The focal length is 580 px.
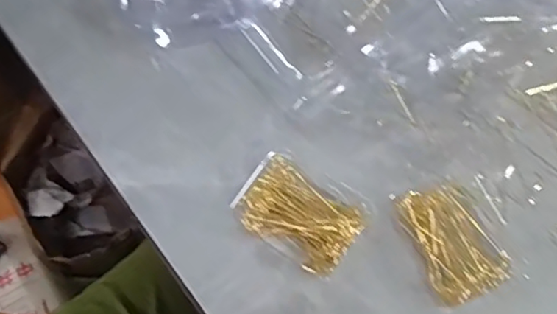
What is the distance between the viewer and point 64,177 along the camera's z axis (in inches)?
28.95

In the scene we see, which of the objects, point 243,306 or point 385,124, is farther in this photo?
point 385,124

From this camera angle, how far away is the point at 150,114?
416 millimetres

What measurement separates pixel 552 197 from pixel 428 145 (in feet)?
0.277

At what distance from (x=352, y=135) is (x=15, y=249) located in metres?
0.453

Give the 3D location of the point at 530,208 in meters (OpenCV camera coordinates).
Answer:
(0.162, 0.033, 0.376)

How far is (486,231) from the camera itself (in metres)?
0.368

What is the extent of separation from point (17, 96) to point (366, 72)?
572 mm

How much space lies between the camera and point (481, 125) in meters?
0.400

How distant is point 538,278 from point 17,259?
54.9 cm

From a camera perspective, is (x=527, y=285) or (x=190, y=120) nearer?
(x=527, y=285)

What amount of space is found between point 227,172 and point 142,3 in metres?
0.154

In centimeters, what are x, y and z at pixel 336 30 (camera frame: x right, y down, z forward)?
(4.3, -9.3, 43.0)

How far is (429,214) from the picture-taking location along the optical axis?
1.203 ft

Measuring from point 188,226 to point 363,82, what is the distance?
0.521 feet

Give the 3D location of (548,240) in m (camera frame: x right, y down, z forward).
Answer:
(0.170, 0.053, 0.367)

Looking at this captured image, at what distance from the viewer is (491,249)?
36.1cm

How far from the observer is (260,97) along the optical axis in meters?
0.416

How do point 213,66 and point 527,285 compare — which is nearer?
point 527,285

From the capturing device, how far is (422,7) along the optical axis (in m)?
0.428

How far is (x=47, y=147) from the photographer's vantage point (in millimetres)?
734
